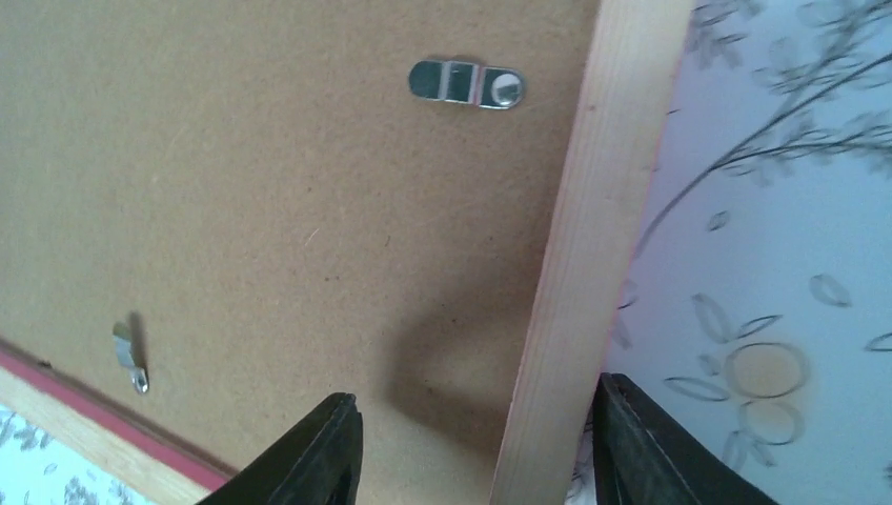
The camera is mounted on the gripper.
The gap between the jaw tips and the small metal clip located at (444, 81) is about 7.3 centimeters.
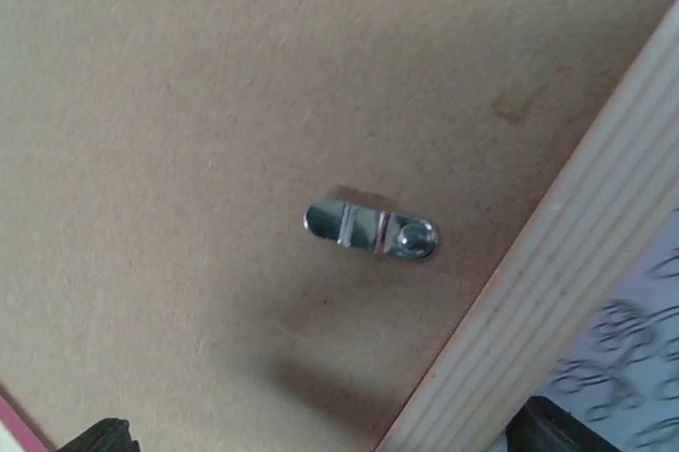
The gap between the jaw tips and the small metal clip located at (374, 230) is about 4.3 centimeters.
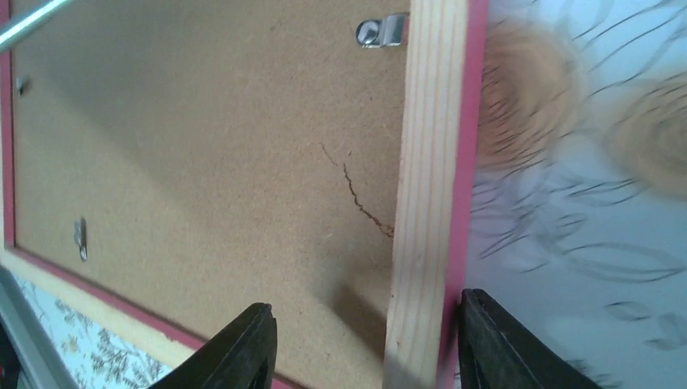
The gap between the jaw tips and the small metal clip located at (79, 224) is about 21.9 centimeters.
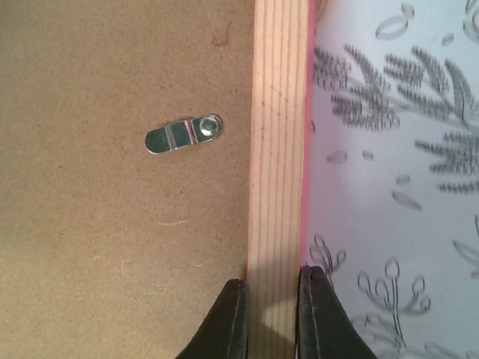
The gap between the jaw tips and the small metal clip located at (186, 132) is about 5.6 centimeters.
